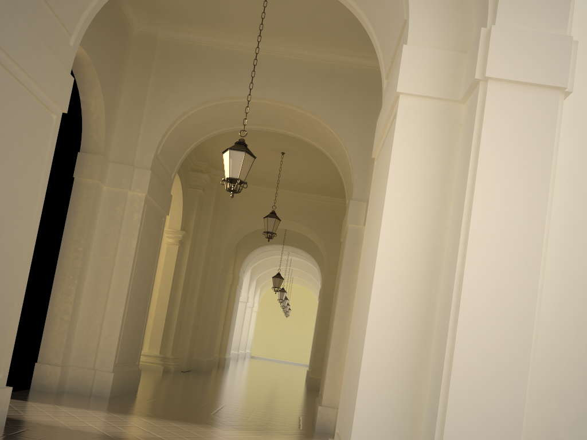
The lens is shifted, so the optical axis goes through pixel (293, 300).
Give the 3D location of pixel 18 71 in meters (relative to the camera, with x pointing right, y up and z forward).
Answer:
(-2.66, 2.21, 4.84)

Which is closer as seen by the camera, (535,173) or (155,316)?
(535,173)

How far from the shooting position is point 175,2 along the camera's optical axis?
824 centimetres

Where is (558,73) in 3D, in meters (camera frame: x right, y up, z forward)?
(2.00, 1.71, 3.80)

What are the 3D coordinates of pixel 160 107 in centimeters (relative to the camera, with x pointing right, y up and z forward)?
(-238, 343, 897)

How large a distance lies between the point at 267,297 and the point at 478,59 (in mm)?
40347

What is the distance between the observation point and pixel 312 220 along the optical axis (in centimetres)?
1741

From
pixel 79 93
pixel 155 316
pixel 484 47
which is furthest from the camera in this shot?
pixel 155 316

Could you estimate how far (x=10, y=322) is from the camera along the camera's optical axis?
536 cm

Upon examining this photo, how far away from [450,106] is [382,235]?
1251mm

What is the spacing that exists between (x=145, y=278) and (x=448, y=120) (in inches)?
267

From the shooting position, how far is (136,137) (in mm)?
8816

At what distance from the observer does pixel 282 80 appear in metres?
8.99

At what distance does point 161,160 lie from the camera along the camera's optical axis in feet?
30.8

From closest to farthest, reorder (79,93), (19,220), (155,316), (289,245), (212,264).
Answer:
(19,220)
(79,93)
(155,316)
(212,264)
(289,245)

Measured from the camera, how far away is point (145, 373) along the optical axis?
13481 mm

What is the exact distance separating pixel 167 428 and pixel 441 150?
4.83 meters

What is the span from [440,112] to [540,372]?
2988 millimetres

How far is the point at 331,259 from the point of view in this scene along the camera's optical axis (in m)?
17.3

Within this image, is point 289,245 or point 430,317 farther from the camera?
point 289,245

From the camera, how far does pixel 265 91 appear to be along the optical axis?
897 centimetres

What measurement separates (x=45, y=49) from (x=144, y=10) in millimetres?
4154

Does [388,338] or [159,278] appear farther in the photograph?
[159,278]
